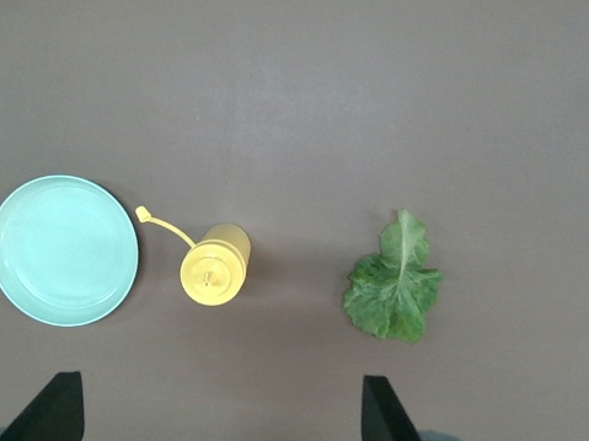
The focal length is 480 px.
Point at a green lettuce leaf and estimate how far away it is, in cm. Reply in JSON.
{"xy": [387, 299], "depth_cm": 60.5}
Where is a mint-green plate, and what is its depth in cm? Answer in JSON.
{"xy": [63, 243], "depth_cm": 62.9}
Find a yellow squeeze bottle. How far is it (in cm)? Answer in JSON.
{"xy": [213, 270], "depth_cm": 45.3}
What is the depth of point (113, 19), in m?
0.603
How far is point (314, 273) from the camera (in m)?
0.623
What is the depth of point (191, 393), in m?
0.649
